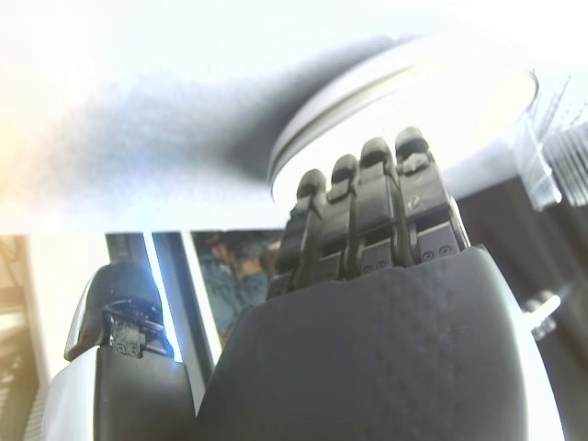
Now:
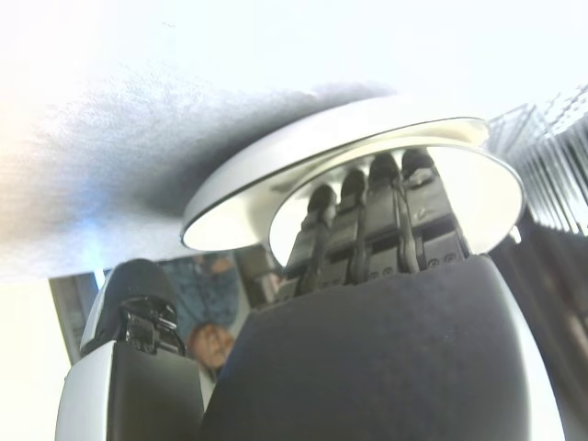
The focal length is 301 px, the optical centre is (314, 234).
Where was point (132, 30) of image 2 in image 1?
out of view
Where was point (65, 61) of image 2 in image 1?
out of view
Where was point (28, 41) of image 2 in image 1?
out of view
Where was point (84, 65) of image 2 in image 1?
out of view
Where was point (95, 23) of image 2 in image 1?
out of view
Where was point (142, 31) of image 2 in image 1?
out of view
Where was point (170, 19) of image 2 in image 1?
out of view
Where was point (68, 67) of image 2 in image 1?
out of view
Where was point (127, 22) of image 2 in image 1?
out of view
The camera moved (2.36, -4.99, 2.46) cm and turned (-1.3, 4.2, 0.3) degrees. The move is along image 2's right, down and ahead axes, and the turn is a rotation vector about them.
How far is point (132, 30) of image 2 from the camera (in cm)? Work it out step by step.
Same point in image 1: out of view, so can't triangulate
Depth by eye ≈ 7.0 cm
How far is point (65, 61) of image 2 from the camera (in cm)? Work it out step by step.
Same point in image 1: out of view, so can't triangulate
Depth by eye ≈ 7.1 cm
